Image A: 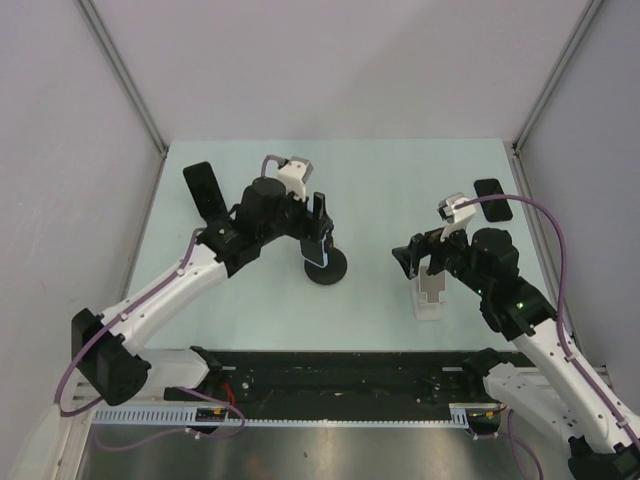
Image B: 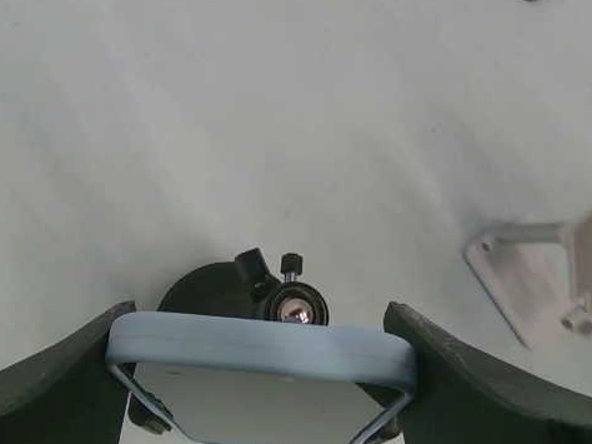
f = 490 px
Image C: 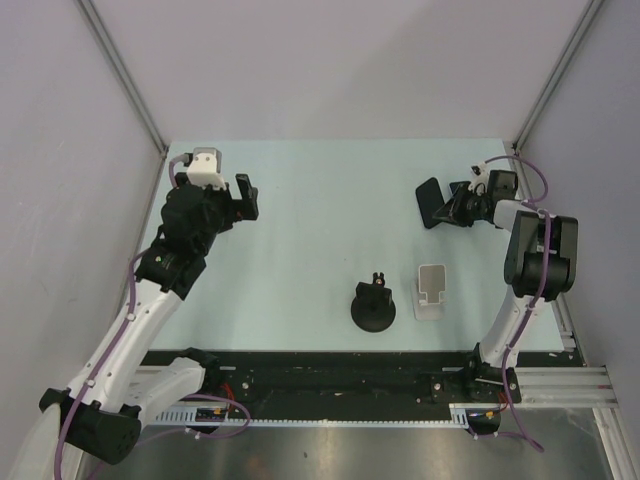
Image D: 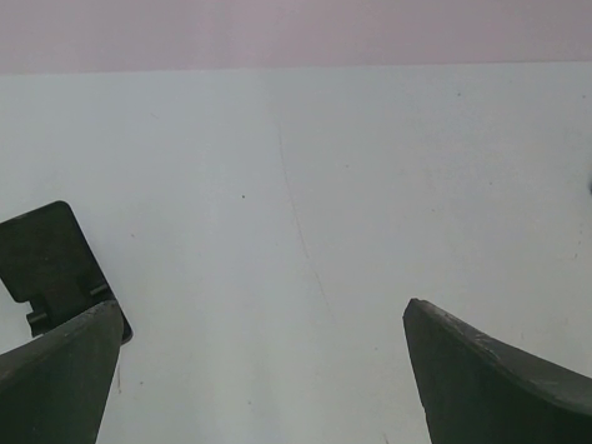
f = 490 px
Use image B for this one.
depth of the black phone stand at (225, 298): 0.348m
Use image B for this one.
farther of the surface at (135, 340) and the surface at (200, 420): the surface at (200, 420)
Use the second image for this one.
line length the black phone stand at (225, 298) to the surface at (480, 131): 0.305m
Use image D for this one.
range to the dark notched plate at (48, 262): 0.368m
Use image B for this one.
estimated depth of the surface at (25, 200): 0.361m
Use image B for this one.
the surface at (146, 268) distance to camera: 0.371m
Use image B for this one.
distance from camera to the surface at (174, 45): 0.431m
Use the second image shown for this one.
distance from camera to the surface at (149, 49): 0.424m
